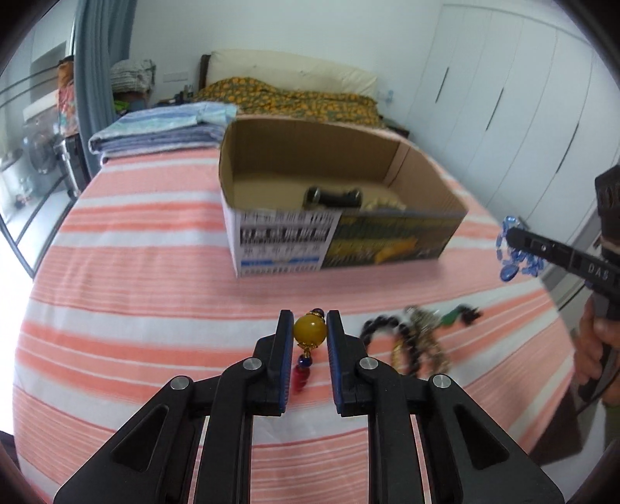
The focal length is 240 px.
Depth reading at the spot at pixel (241, 380) in meters? -> Approx. 0.065 m
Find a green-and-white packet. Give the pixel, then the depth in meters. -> No green-and-white packet in view
Would you say the spot at pixel (153, 116) or the striped sheet near (136, 310) is farther from the camera? -> The spot at pixel (153, 116)
At which pixel can you see a green pendant, and how far away, in meters? -> (452, 317), 0.236 m
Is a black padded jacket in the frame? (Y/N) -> N
Are the camera and the spot at pixel (404, 299) more than 0.4 m apart? (Y/N) -> N
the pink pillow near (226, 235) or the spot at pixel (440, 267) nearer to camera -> No pink pillow in this image
